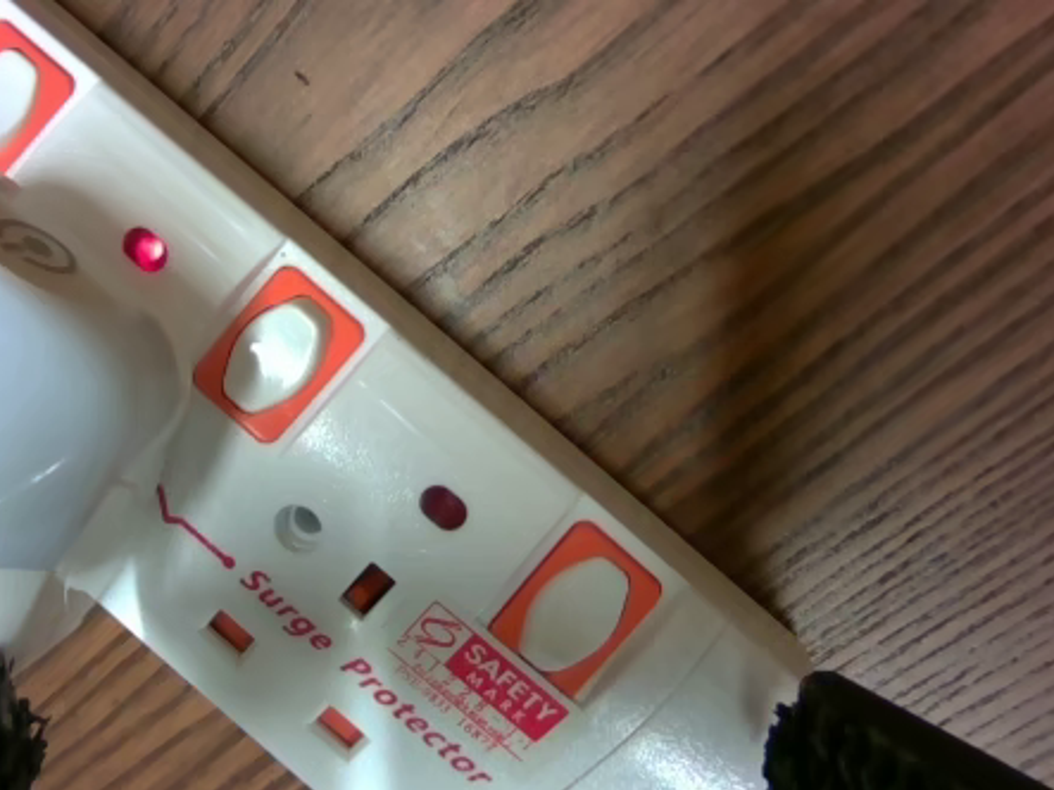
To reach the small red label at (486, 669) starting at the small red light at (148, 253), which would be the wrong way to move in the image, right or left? left
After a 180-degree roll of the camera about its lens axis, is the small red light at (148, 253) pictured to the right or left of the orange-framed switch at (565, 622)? right
